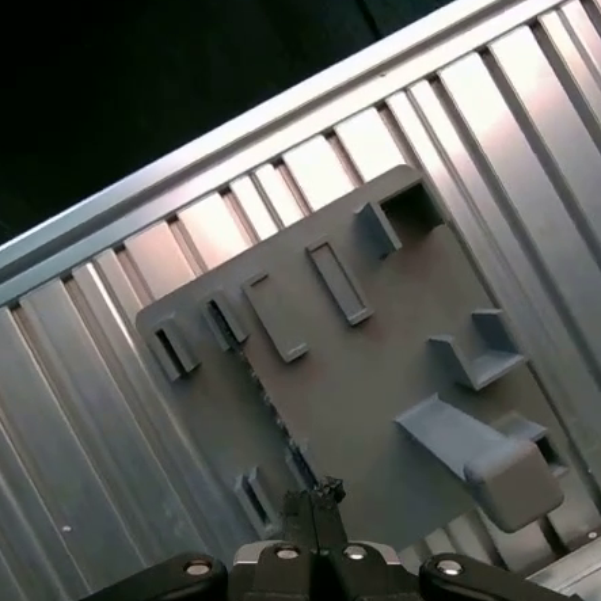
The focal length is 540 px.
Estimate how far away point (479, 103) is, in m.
0.359
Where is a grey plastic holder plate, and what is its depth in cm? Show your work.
Position in the image: (341, 300)
Edges: (269, 239), (432, 529)
Apparent size = √((432 - 269)² + (529 - 239)²) = 333 px
Real size ≈ 21.6 cm
Distance from the camera = focal length × real size / apparent size = 540 × 21.6 / 333 = 35.0 cm
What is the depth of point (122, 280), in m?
0.354
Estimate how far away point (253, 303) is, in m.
0.336
